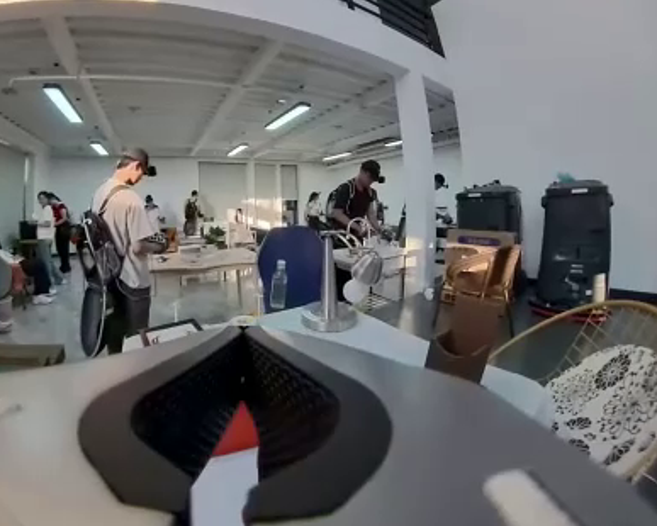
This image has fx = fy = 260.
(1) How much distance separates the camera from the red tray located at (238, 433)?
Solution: 12.9 inches
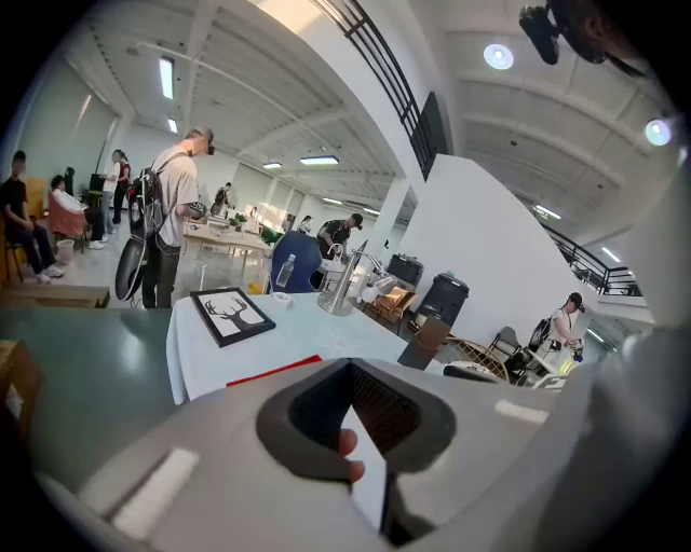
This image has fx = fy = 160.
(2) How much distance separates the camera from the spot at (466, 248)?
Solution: 100.2 inches
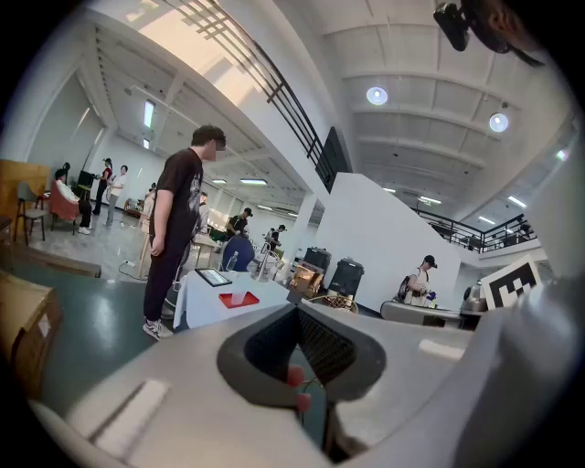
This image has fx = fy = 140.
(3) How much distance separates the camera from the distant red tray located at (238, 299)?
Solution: 22.9 inches
